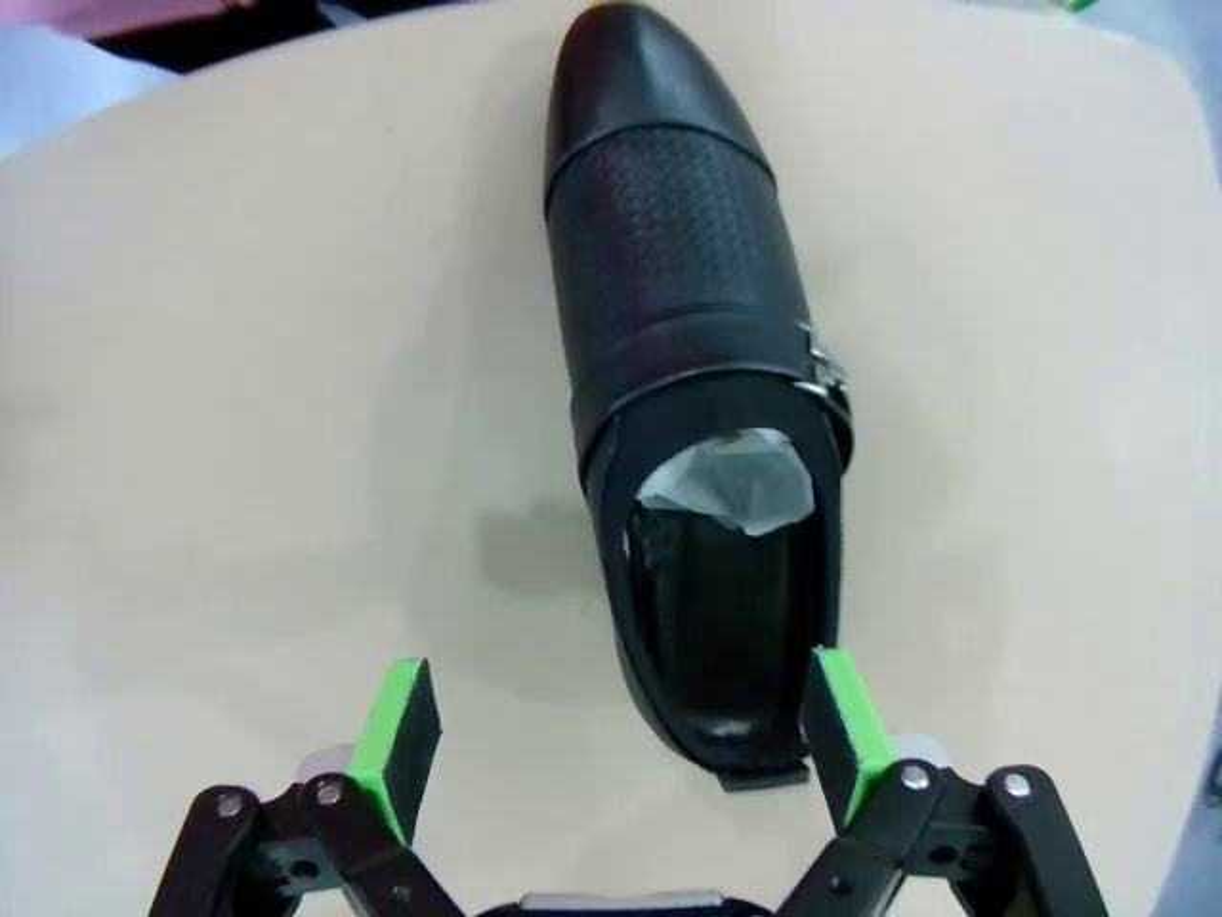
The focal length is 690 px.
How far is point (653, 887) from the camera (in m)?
0.287
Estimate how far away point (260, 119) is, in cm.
24.5
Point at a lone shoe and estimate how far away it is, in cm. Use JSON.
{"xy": [705, 383], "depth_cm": 17.5}
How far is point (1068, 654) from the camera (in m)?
0.280
